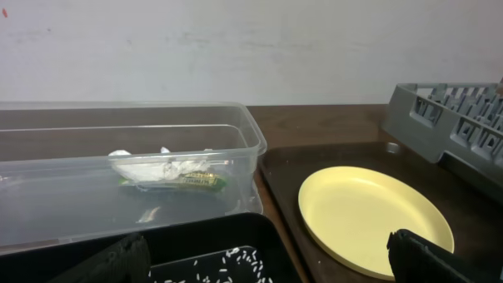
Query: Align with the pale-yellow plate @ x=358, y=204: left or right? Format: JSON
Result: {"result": "right"}
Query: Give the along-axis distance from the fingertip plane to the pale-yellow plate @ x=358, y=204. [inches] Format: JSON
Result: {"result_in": 9.0}
